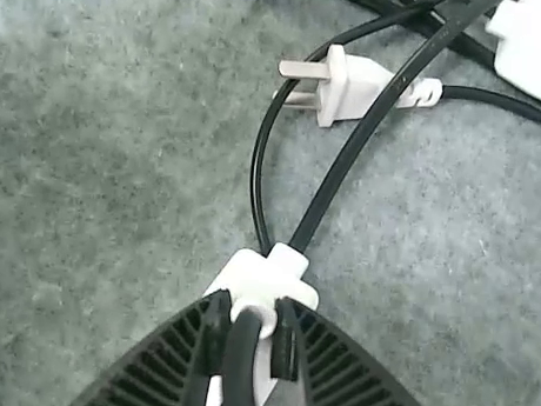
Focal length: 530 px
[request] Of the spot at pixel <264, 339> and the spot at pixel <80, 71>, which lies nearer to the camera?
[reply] spot at pixel <264, 339>
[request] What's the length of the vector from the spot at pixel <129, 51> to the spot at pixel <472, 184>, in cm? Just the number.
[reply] 12.2
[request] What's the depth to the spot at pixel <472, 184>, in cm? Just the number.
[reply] 17.5
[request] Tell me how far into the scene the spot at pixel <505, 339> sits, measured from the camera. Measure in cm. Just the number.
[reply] 16.4
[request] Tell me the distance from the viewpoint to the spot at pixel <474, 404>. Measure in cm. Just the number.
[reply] 15.9
